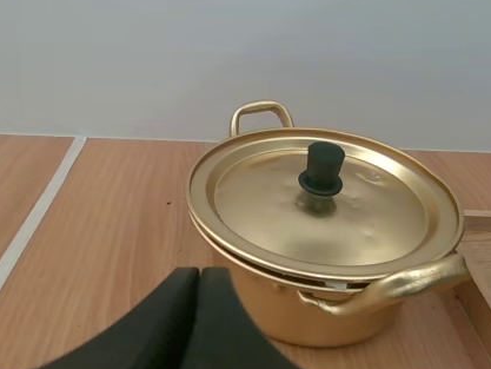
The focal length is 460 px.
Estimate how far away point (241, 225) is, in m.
0.260
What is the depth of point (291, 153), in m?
0.338
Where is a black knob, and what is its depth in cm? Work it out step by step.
Location: (319, 179)
Edge pixels: (319, 194), (324, 142)
Apparent size = √((324 − 319)² + (194 − 142)²) = 52 px
True size ≈ 3.2 cm
Distance = focal length × true size / apparent size = 460 × 3.2 / 52 = 28.3 cm
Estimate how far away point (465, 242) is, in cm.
35.5
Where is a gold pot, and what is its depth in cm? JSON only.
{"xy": [338, 228], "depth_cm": 25.8}
